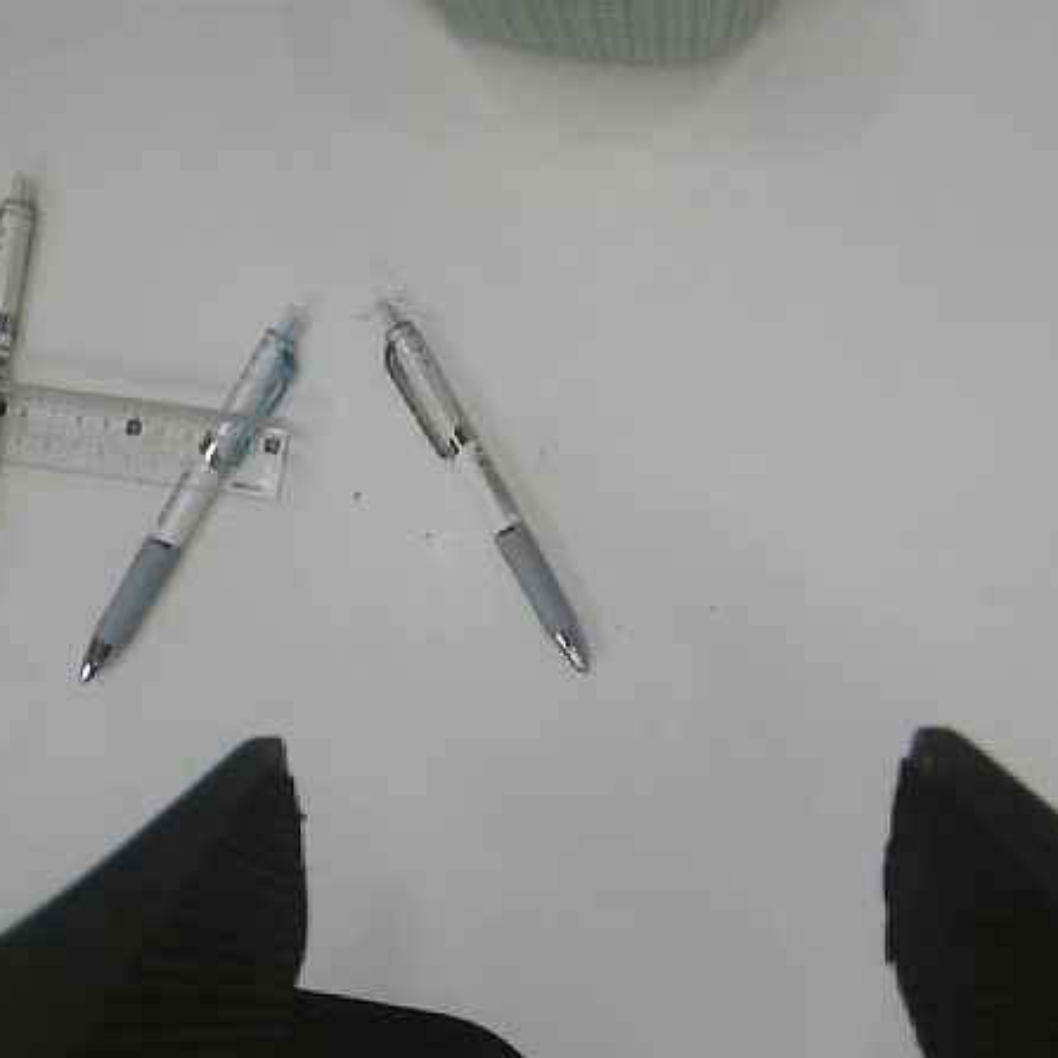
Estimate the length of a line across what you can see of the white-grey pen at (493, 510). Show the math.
Real size ≈ 15.0 cm
Opposite edges: (379, 306), (585, 672)
Size in the image = √((585 - 379)² + (672 - 306)²) = 420 px
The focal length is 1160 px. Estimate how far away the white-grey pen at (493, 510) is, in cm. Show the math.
Distance = focal length · real size / size in the image = 1160 · 15.0 / 420 = 41.4 cm
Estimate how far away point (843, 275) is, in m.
0.407
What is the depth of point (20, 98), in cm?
44.2
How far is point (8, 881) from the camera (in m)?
0.410
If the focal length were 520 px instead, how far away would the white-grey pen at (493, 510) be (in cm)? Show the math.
Distance = focal length · real size / size in the image = 520 · 15.0 / 420 = 18.6 cm
